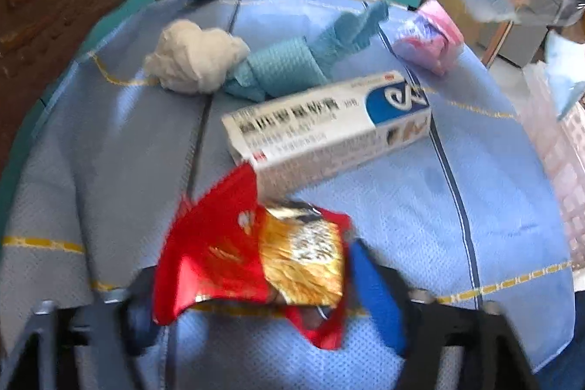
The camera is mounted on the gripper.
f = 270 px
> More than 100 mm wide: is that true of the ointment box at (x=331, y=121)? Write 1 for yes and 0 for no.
0
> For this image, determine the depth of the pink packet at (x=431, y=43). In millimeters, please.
166 mm.
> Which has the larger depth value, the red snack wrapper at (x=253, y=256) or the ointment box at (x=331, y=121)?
It's the ointment box.
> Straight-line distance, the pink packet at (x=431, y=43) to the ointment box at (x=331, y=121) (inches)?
It's about 5.0 in.
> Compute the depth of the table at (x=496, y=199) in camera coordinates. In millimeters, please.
The camera is 135 mm from the table at (x=496, y=199).
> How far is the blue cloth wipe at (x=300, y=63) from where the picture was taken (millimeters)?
Looks like 150 mm.
